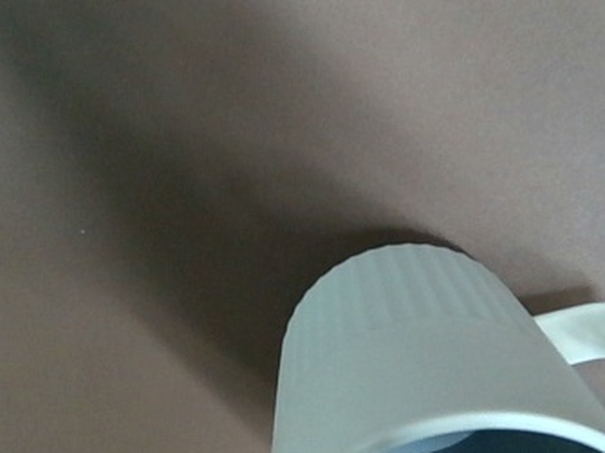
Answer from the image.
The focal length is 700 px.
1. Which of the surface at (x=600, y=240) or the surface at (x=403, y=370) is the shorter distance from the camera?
surface at (x=403, y=370)
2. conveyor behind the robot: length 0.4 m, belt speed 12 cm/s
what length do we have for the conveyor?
The conveyor length is given as 0.4 m.
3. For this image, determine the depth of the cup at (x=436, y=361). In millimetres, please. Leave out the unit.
136
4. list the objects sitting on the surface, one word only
Mug
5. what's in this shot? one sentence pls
A pale mug with a ribbed base and a side handle is on a plain brown surface, casting a soft dark shadow.
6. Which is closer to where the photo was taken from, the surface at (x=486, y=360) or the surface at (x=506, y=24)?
surface at (x=486, y=360)
